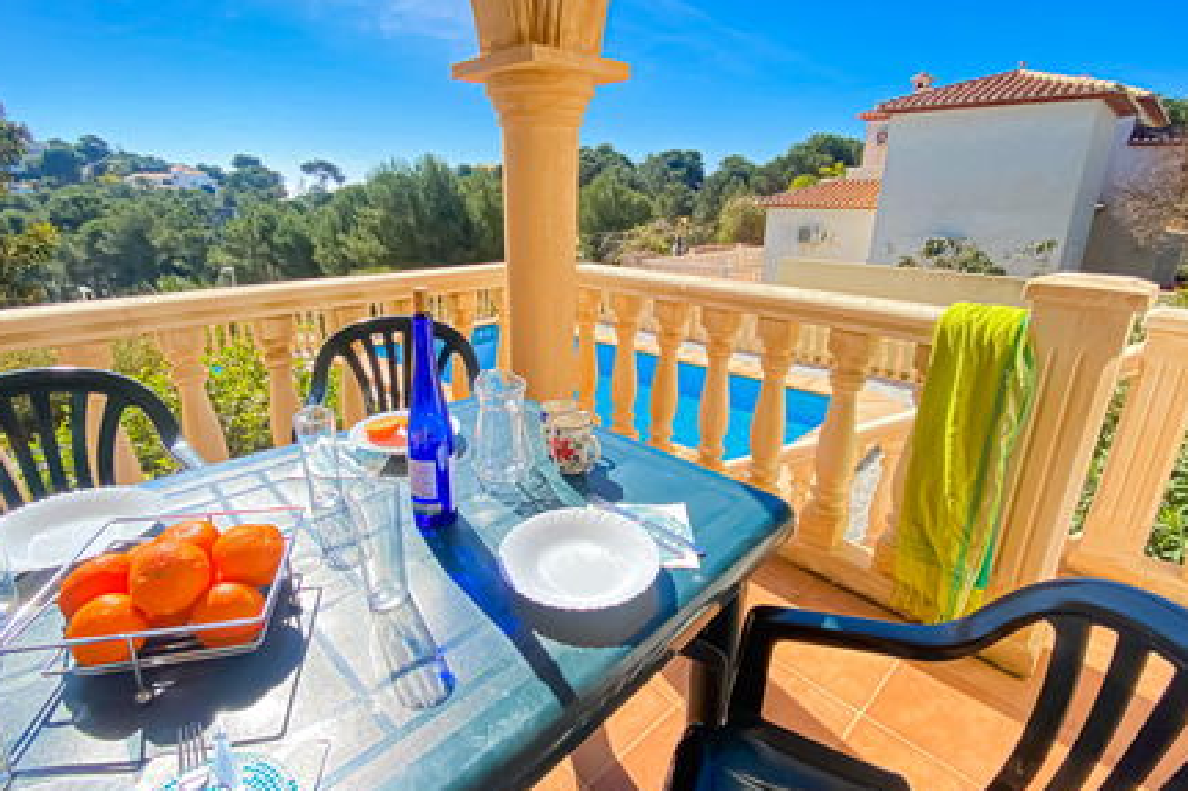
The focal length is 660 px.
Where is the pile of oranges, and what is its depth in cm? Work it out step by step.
Pixel: (172, 588)
Endpoints: (64, 615), (282, 555)
Apparent size = sqrt((282 - 64)^2 + (615 - 555)^2) = 226 px
Real size ≈ 21.5 cm
Depth = focal length * real size / apparent size = 660 * 21.5 / 226 = 62.8 cm
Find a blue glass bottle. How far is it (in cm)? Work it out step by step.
Pixel: (428, 431)
Endpoints: (420, 290), (434, 527)
Apparent size = sqrt((434 - 420)^2 + (527 - 290)^2) = 237 px
Real size ≈ 30.2 cm
Depth = focal length * real size / apparent size = 660 * 30.2 / 237 = 84.1 cm
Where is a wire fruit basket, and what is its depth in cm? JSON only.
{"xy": [152, 640], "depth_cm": 61.1}
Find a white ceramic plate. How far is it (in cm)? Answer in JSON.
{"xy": [70, 525], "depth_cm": 83.1}
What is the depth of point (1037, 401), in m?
1.189
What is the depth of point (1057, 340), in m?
1.148
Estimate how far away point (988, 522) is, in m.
1.243
